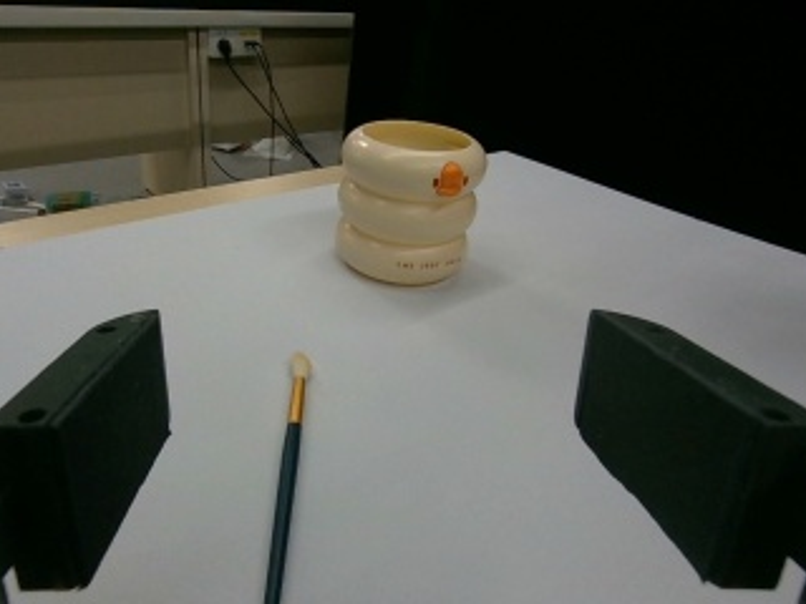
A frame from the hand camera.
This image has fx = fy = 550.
**Question:** If someone said the paintbrush is to the right of the cream ringed cup in this photo, would they be wrong?
**Answer:** Yes.

**Question:** From the camera's view, to catch the cream ringed cup before it topples sideways into the paintbrush, put the support on its right or left side?
**Answer:** Left.

**Question:** If the camera fired its flash, would the cream ringed cup catch more of that light than the paintbrush?
**Answer:** No.

